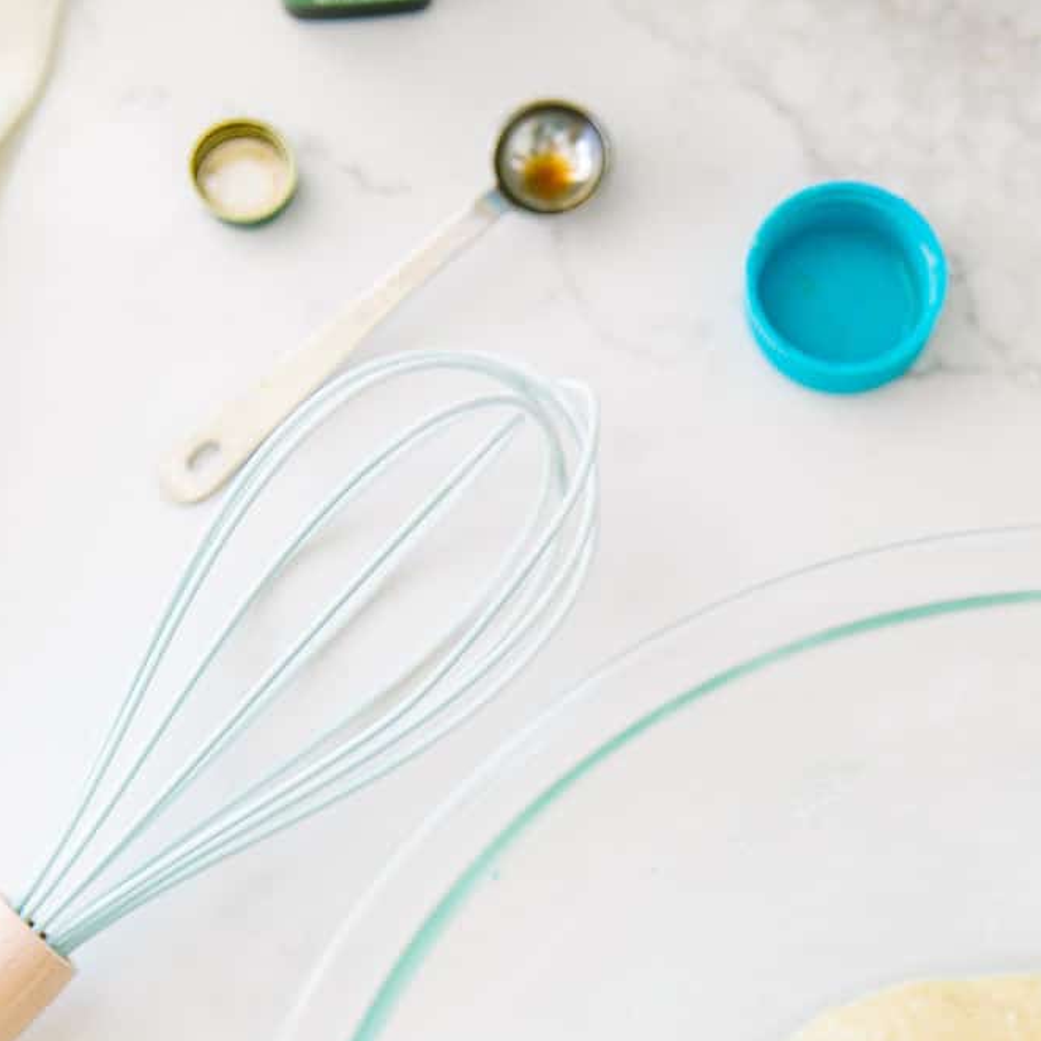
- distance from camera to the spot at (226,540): 54.1 centimeters.
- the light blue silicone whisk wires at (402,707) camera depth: 52.7 centimeters.
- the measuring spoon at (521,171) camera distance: 55.1 centimeters.
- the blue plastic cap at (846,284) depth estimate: 55.5 centimeters.
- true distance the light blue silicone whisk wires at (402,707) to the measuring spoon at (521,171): 11.3 centimeters.
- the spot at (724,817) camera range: 53.4 centimeters.
